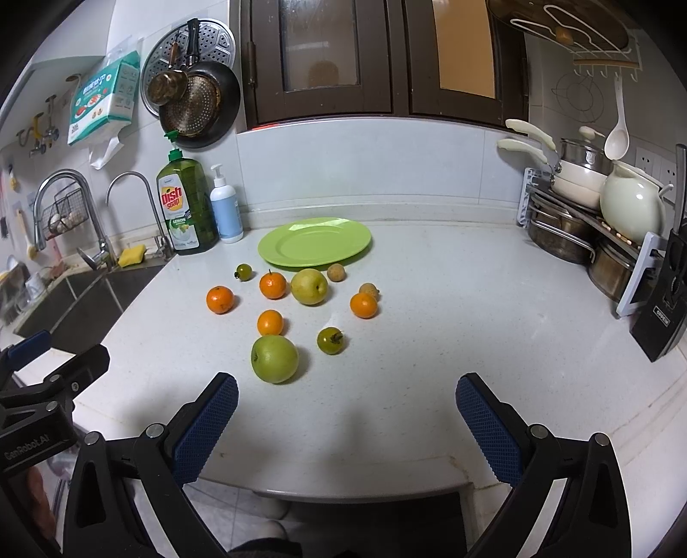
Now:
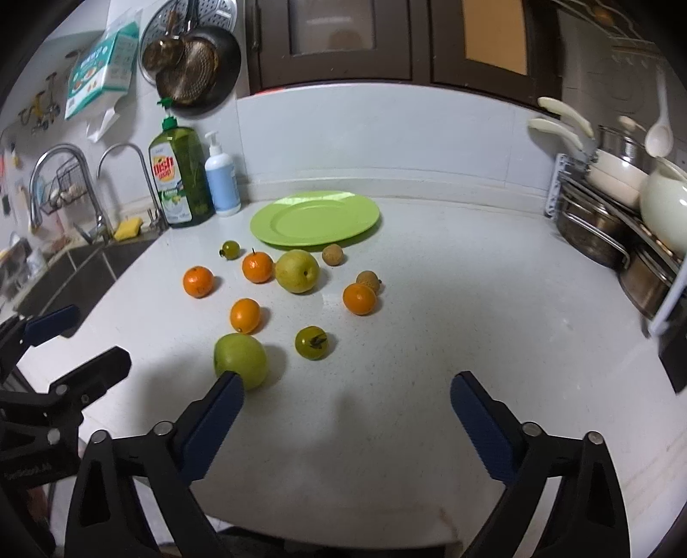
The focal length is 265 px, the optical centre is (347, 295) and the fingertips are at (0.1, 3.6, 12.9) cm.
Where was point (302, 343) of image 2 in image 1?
[324, 340]
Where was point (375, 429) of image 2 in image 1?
[389, 401]
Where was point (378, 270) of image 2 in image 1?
[375, 282]
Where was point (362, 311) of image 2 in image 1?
[367, 315]
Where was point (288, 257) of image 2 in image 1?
[303, 275]
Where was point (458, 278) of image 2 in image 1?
[443, 284]
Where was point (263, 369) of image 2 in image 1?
[295, 362]
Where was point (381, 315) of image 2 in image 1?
[382, 317]
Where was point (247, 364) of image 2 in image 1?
[284, 357]
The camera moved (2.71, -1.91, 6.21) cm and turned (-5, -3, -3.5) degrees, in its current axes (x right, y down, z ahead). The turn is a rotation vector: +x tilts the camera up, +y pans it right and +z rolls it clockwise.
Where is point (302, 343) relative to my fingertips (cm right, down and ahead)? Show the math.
Match in image 1: (324, 340)
Lens distortion: small
Without the rotation = (324, 340) rotated by (5, 3, 3.5) degrees = (336, 315)
Disparity in x = 336 − 302 = 34 px
Pixels from centre = 336 − 347 = -11 px
Depth = (focal length × move right − pixels from centre × move ahead) ÷ disparity = (265 × 2.71 − (-11) × 6.21) ÷ 34 = (718.15 − (-68.31)) ÷ 34 = 786.46 ÷ 34 = 23.1 cm
Right of the camera = (x − centre x) × depth ÷ focal length = (302 − 347) × 23.1 ÷ 265 = -3.9 cm
Down from the camera = (y − centre y) × depth ÷ focal length = (343 − 295) × 23.1 ÷ 265 = 4.2 cm
From the fingertips = (right, down, depth) − fingertips = (-3.9, 4.2, 23.1) − (0.1, 3.6, 12.9) = (-4.0, 0.6, 10.2) cm
Between the fingers? no
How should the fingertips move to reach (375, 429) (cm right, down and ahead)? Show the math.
Match in image 1: (389, 401)
Lens distortion: too large to triangulate
Depth ≈ 18.5 cm
Right of the camera ≈ 2.2 cm
Down from the camera ≈ 10.4 cm
From the fingertips = (right, down, depth) − fingertips = (2.2, 10.4, 18.5) − (0.1, 3.6, 12.9) = (2.1, 6.8, 5.6) cm
Between the fingers? no
